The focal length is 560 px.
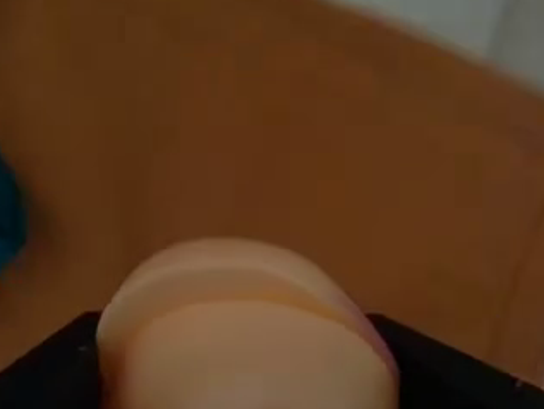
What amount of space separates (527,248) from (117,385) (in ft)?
0.536

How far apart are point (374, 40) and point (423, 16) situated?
18mm

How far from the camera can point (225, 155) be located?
0.536ft

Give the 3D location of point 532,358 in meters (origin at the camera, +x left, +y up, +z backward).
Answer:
(-0.090, -0.055, -0.207)

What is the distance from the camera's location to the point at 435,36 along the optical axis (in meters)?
0.181

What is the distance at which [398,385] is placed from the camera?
0.089 meters

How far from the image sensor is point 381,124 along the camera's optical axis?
0.178 meters

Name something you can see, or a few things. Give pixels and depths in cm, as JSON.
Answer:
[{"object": "pale orange rounded toy fruit", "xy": [246, 390], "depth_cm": 7.7}]

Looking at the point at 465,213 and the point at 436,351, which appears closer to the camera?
the point at 436,351

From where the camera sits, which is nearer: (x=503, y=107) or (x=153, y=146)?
(x=153, y=146)

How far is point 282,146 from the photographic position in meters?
0.169

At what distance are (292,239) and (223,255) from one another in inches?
3.44

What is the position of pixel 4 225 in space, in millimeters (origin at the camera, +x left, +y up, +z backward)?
(72, -5, -140)

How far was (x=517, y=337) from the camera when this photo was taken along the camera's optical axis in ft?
0.672

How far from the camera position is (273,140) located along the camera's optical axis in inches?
6.59

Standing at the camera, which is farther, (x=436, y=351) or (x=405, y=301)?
(x=405, y=301)

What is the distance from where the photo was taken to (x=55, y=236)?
0.151 meters

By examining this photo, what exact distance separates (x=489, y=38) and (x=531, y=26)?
0.014 metres
